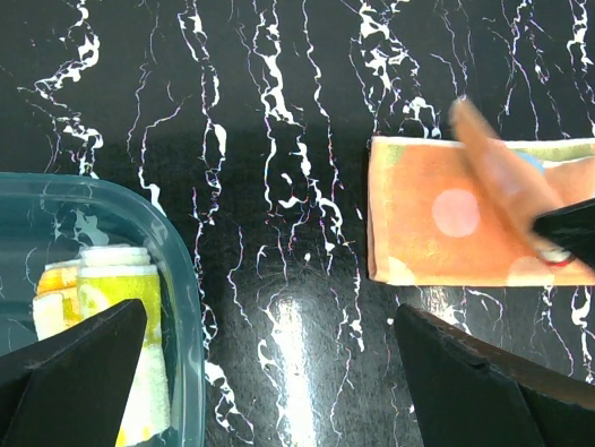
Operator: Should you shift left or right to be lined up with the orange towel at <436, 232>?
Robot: Right
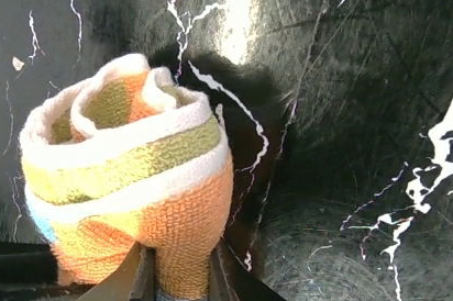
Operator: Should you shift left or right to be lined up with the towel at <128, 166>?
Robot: Left
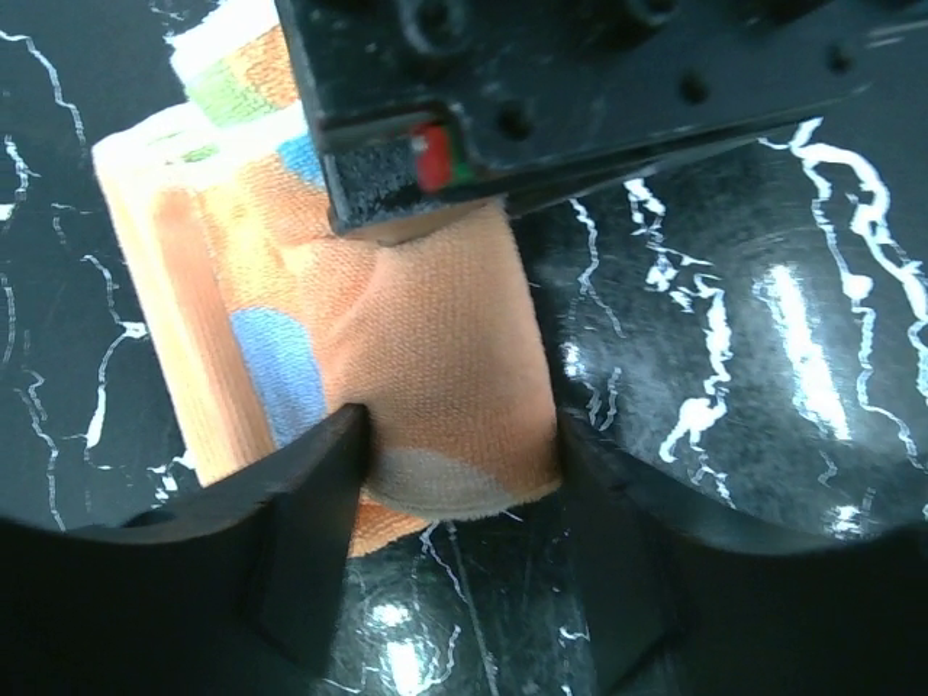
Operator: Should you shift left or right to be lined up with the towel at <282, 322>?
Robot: Left
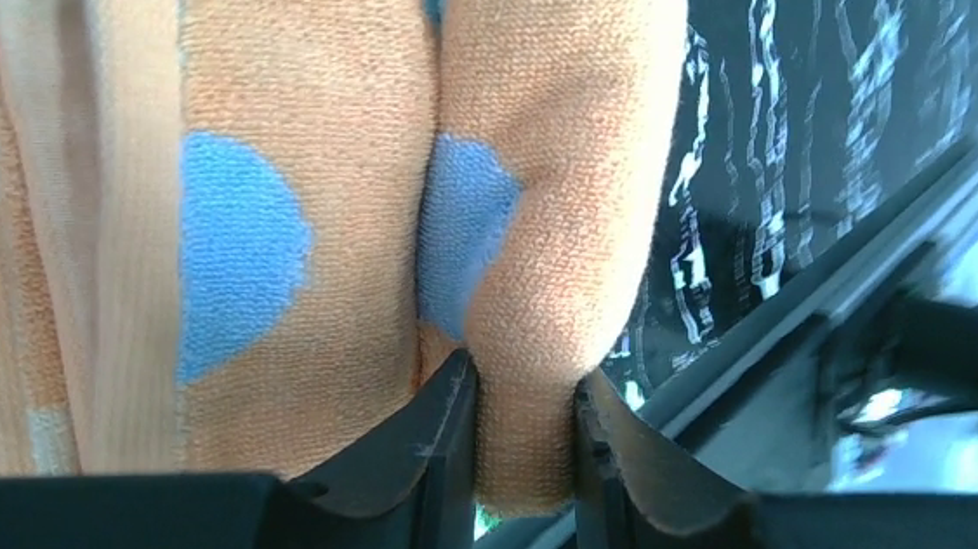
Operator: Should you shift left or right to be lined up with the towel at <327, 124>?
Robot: Left
